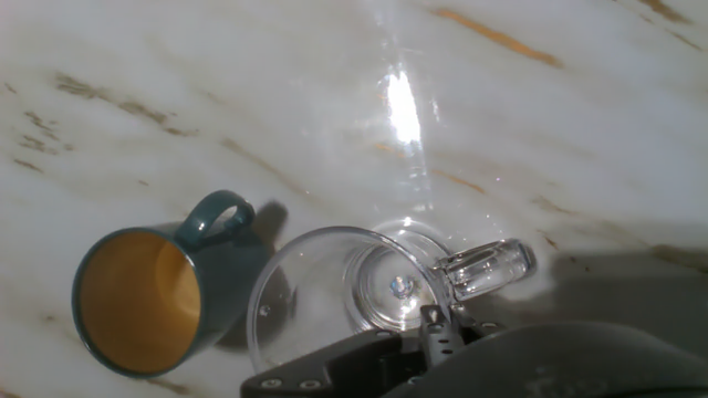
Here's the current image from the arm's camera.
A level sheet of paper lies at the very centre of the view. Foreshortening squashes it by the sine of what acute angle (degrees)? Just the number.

77

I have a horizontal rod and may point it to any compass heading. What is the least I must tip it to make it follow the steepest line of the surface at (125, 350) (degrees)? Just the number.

90

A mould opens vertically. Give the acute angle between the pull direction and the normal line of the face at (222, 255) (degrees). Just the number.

88

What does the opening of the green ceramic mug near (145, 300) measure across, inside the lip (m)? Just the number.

0.080

